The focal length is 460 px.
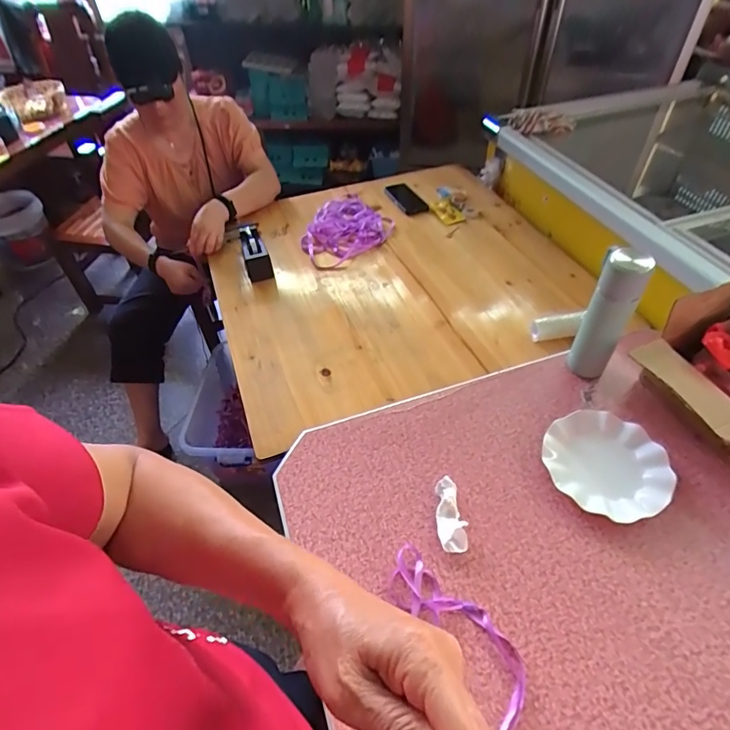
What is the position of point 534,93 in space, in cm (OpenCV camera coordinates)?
(60.9, -97.2, 163.3)

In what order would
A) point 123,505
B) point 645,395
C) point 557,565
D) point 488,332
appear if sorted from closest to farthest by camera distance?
1. point 123,505
2. point 557,565
3. point 645,395
4. point 488,332

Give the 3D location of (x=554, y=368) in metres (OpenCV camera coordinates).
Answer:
(0.350, 0.006, 0.842)

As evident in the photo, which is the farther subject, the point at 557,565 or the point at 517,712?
the point at 557,565

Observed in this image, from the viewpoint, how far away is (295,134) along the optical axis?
6.696ft

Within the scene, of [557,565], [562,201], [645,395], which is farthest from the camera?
[562,201]

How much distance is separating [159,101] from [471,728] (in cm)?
150.7

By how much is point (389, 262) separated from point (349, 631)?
0.968 m

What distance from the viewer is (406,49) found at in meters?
1.559

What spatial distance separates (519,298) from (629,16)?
1234 mm

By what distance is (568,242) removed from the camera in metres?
1.146

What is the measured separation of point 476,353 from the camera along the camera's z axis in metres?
0.939

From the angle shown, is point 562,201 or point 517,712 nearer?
point 517,712

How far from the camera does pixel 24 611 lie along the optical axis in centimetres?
18.9

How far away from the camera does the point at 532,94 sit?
1635mm

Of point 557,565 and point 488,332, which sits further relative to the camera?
point 488,332

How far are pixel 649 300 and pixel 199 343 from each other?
1.538 m

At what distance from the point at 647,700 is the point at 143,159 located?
176.8cm

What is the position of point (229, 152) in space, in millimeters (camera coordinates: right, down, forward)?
(-355, -555, 1193)

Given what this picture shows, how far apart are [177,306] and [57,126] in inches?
51.16

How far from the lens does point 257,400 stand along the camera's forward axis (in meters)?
0.858

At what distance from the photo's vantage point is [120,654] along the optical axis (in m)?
0.210

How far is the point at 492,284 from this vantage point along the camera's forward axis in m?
1.030
